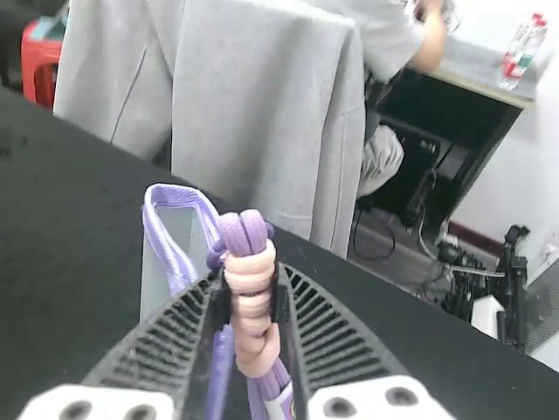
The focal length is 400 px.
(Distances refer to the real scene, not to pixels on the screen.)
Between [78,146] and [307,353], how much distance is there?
51.7cm

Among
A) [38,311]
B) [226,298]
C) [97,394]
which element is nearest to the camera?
[97,394]

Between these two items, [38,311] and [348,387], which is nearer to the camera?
[348,387]

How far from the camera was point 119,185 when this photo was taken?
0.485 metres

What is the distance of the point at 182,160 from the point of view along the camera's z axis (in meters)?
0.641

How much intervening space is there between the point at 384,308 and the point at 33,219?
386mm

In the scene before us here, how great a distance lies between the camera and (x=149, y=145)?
646 millimetres

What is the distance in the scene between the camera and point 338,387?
78 mm

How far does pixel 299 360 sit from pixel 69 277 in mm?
362

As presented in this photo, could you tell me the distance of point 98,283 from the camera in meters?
0.387

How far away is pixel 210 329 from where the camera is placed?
0.107 meters

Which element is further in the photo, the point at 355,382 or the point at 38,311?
the point at 38,311

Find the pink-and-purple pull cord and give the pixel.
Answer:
[247, 241]

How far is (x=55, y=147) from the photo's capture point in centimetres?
51.4

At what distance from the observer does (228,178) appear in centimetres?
64.5

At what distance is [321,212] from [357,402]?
57.1 cm

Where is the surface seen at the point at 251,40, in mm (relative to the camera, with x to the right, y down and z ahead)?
(-32, -222, 540)

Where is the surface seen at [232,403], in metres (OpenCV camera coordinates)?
(-0.034, 0.163, 0.326)
